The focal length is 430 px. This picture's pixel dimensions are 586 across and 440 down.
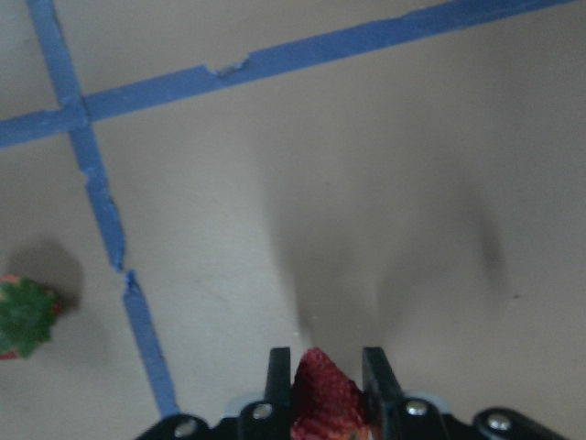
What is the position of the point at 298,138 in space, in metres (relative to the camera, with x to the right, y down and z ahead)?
(0.002, -0.033, 0.172)

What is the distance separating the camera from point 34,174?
0.603 ft

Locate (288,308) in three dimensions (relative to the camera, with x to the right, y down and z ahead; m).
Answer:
(-0.002, 0.038, 0.186)

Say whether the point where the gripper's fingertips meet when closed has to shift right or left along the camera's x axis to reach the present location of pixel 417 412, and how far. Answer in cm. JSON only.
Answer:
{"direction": "right", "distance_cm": 2.0}

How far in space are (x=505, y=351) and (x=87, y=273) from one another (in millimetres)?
186

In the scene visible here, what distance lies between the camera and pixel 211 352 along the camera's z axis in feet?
0.633

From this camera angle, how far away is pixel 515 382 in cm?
18.4

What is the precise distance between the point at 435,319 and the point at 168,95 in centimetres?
14.6

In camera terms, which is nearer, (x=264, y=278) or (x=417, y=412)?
(x=417, y=412)

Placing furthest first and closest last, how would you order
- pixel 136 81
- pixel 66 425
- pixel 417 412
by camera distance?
1. pixel 66 425
2. pixel 136 81
3. pixel 417 412

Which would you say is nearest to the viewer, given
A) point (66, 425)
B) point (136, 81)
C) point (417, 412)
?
point (417, 412)

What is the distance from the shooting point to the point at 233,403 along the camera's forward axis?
0.637 ft

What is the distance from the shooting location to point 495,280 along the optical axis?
17.7 cm

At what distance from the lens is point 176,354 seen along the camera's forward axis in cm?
19.4

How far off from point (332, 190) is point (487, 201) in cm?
6.2

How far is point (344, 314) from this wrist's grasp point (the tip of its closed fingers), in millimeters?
31

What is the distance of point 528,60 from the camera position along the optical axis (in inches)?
6.32

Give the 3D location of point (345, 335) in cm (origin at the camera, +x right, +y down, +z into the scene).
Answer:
(2.3, 5.0, 18.6)

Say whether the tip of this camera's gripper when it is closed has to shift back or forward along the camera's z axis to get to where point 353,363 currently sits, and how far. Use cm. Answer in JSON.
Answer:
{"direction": "forward", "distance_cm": 2.8}

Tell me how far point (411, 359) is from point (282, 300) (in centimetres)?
6.2

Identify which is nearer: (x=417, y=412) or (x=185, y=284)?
(x=417, y=412)

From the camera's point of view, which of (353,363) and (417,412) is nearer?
(417,412)

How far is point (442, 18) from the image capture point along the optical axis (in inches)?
6.31

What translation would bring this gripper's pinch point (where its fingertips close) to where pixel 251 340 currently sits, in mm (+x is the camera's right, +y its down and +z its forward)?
(-31, -4, 30)

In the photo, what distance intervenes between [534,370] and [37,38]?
25.1 centimetres

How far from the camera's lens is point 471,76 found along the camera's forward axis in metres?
0.163

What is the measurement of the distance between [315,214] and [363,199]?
0.021 metres
